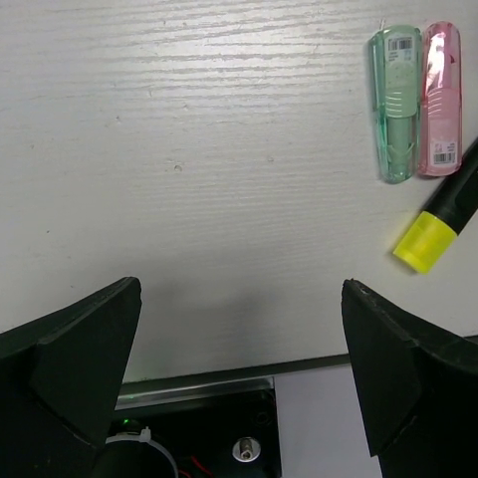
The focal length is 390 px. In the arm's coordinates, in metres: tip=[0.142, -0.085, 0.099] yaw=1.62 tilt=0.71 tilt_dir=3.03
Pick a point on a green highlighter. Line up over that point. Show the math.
Green highlighter: pixel (396, 45)
Spot straight below the gripper: (225, 242)
Error right in the image ~ 0.094 m
Error up in the image ~ 0.111 m
Image right, in the arm's axes = (cos(yaw), sin(yaw)) = (cos(1.62), sin(1.62)) = (-0.049, 0.999)
Image up, in the arm's axes = (-sin(yaw), cos(yaw)) = (-0.999, -0.049)
Move = error right * image right + error up * image up = 0.094 * (-0.049, 0.999) + 0.111 * (-0.999, -0.049) = (-0.115, 0.088) m
New position = tip + move = (0.142, -0.085) + (-0.115, 0.088) = (0.027, 0.003) m
Length of the move = sqrt((-0.115)**2 + 0.088**2) = 0.145 m
Lined up before the move (within 0.02 m)? 0.145 >= 0.02, so no
